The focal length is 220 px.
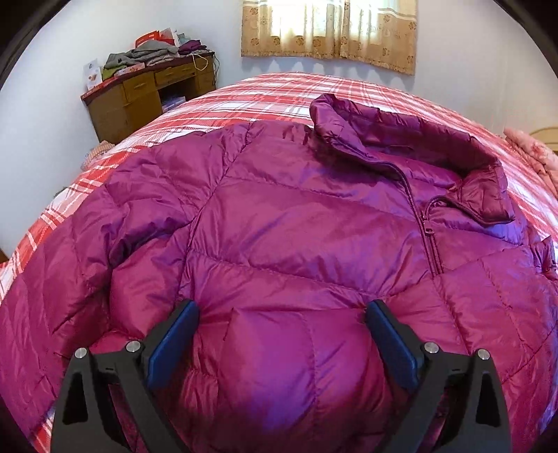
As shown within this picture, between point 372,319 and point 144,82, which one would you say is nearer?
point 372,319

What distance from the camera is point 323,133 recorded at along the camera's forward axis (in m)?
0.146

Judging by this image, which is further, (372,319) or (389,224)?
(389,224)

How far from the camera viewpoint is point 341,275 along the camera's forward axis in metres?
0.111

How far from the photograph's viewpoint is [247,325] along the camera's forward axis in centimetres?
8.8

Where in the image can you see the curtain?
(327,31)

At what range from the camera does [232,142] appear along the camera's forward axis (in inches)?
6.88

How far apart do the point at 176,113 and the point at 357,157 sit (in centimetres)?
40.3

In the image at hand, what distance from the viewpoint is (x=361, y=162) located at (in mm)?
156

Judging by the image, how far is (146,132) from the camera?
0.292 m

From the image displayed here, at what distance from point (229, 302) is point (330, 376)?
0.059 m

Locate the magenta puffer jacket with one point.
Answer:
(296, 216)

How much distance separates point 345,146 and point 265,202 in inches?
3.01

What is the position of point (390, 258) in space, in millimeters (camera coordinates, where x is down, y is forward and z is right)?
(12, 116, 66)

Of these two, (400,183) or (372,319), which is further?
(400,183)

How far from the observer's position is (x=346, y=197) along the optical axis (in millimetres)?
149

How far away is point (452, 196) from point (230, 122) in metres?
0.307

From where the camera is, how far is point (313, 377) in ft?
0.240

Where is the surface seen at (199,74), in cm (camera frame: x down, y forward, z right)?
(-142.7, 135.0, -70.2)
